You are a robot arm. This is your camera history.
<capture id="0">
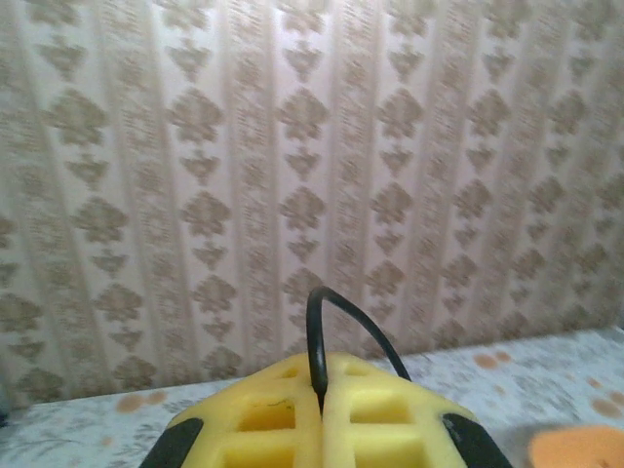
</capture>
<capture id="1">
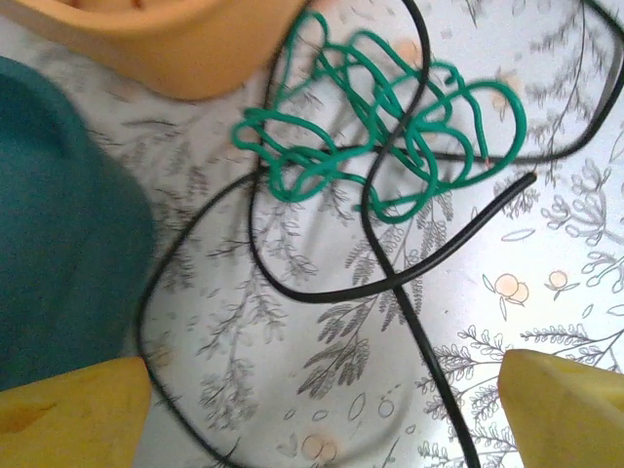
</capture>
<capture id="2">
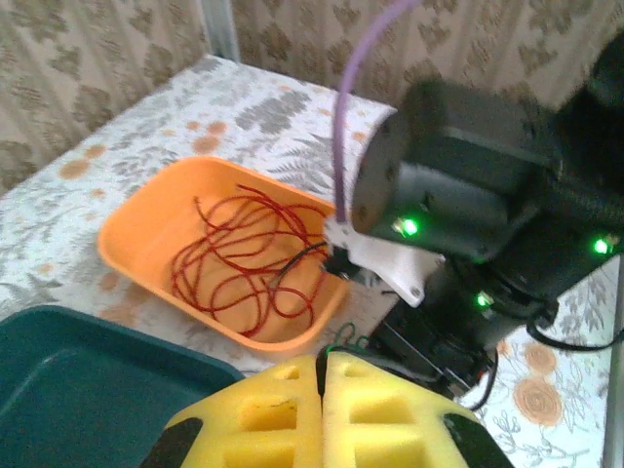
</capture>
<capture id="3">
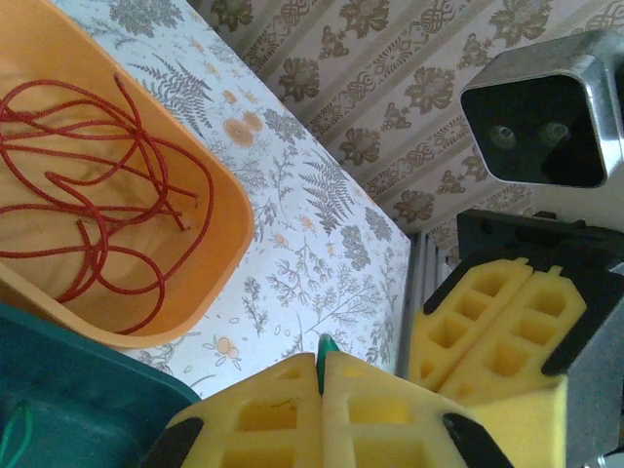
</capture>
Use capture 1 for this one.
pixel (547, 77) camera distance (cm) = 17.0
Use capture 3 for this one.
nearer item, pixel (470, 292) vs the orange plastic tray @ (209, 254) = pixel (470, 292)
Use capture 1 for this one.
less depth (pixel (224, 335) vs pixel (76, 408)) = pixel (76, 408)
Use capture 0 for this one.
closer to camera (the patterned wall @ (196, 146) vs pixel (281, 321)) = patterned wall @ (196, 146)
